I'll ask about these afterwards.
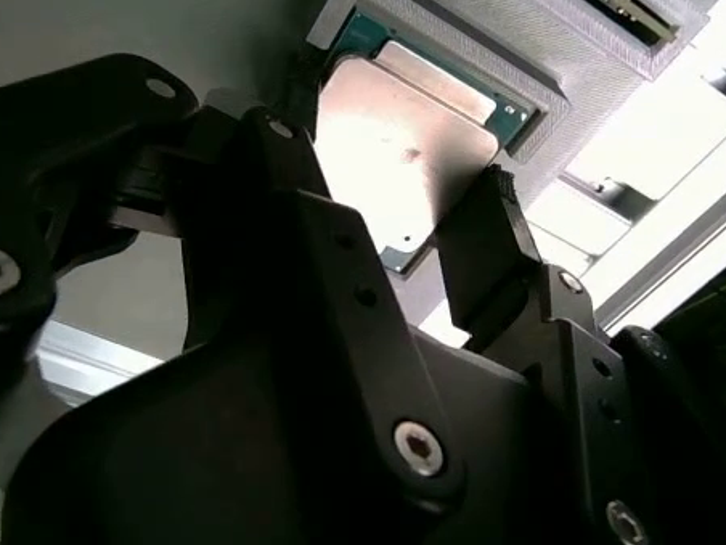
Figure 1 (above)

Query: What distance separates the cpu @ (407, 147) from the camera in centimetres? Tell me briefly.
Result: Depth: 14.3 centimetres.
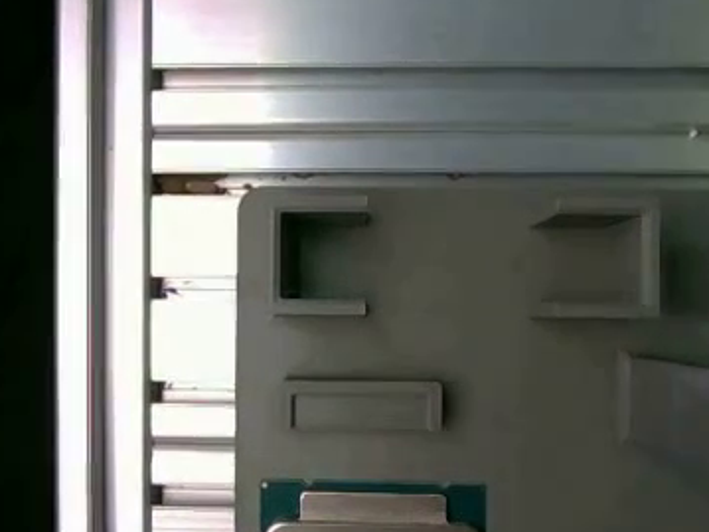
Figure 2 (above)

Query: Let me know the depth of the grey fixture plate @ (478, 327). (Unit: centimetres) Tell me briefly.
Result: 29.0 centimetres from the camera.
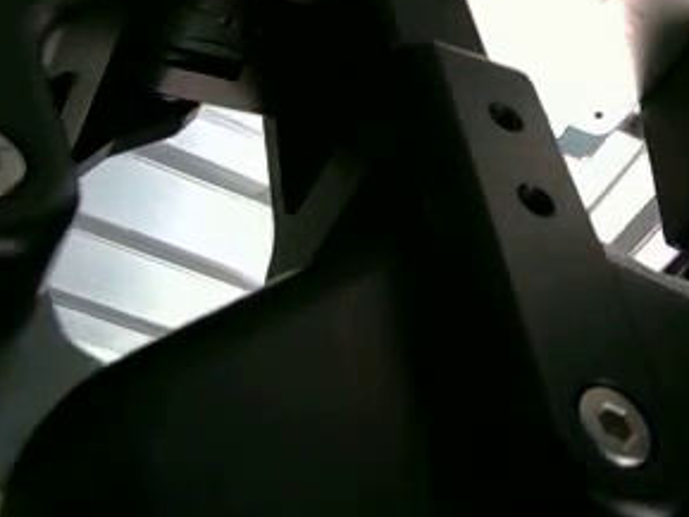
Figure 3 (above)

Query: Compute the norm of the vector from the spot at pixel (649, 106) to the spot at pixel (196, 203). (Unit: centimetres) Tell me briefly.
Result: approx 18.1 centimetres
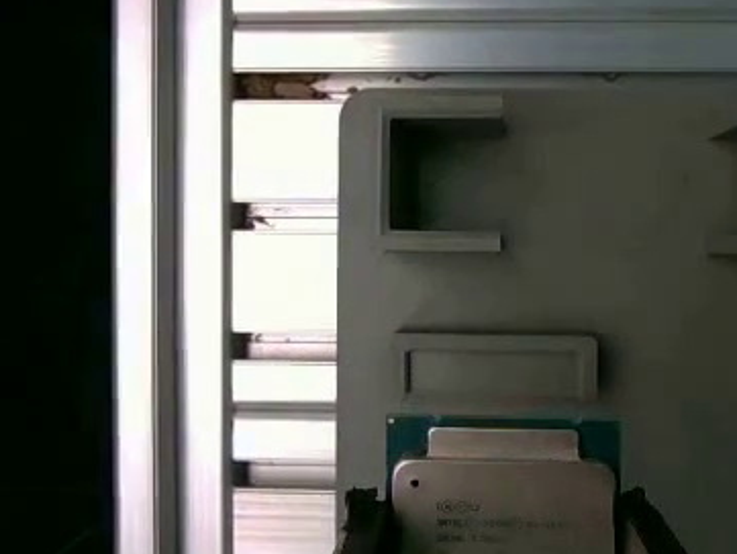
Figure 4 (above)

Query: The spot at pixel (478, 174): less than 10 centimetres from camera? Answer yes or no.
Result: No
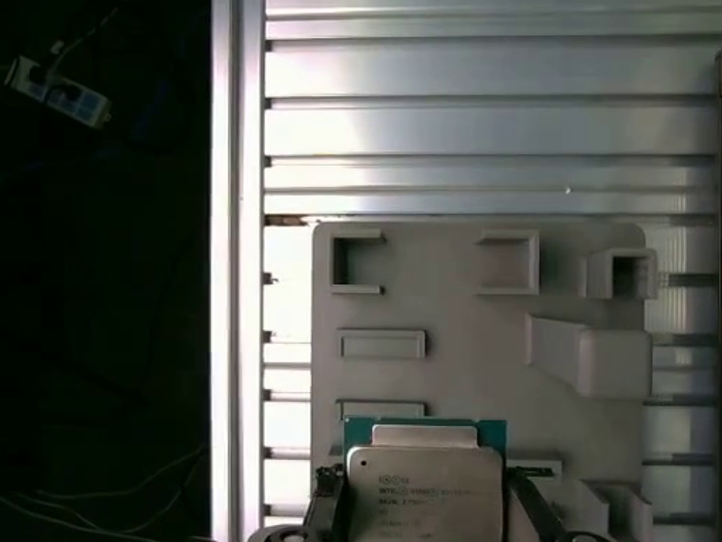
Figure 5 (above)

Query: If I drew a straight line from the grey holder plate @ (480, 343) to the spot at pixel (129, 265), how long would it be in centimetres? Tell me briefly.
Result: About 104.3 centimetres, straight-line.
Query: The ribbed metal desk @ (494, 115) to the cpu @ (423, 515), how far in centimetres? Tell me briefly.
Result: Estimated: 29.2 centimetres.
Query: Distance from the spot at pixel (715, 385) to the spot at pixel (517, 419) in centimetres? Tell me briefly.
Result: About 12.7 centimetres.
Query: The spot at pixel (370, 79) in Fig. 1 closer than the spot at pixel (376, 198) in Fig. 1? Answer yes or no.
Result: Yes
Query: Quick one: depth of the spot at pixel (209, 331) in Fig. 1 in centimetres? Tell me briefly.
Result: About 10.0 centimetres.
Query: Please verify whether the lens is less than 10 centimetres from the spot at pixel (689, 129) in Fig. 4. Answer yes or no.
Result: No
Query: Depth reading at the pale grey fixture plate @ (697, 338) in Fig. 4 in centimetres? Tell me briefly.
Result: Somewhere near 22.9 centimetres.
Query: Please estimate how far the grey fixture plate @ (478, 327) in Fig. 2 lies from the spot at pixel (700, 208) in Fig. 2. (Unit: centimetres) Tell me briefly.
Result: My estimate is 9.2 centimetres.
